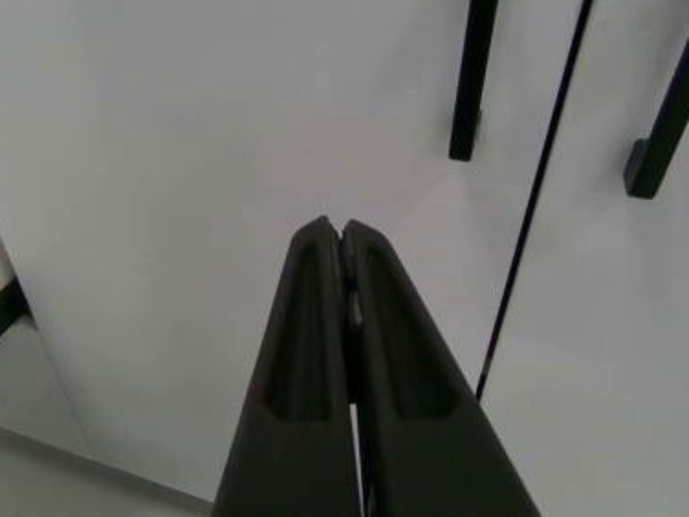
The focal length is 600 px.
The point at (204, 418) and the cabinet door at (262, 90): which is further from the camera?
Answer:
the point at (204, 418)
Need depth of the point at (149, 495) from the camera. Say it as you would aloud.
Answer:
seven hundred thirty-three millimetres
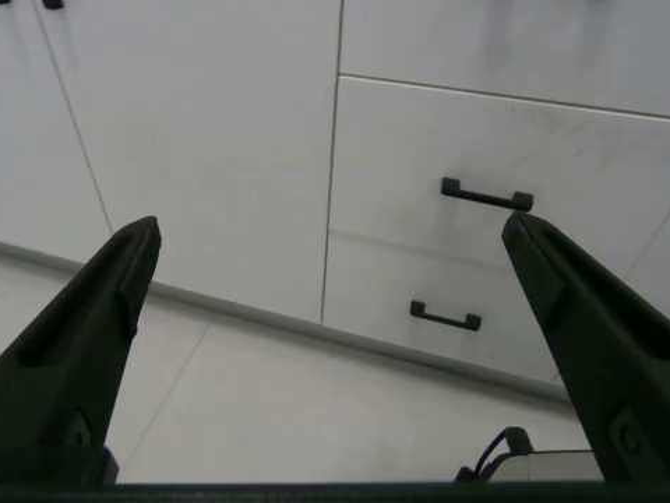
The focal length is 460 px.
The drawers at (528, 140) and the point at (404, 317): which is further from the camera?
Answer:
the point at (404, 317)
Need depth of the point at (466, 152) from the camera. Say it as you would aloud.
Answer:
five hundred twenty-five millimetres
